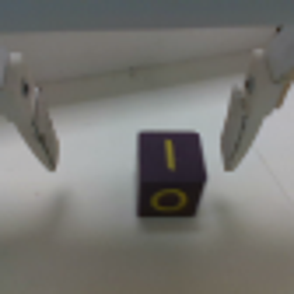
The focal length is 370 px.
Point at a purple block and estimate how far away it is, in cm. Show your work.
Location: (173, 166)
Endpoints: (171, 134), (171, 215)
Size in the image = 215 − 134 = 81 px
Real size ≈ 4.3 cm
Distance = focal length × real size / size in the image = 370 × 4.3 / 81 = 19.6 cm
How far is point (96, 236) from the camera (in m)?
0.194
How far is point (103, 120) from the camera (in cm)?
24.7
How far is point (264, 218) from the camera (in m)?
0.206
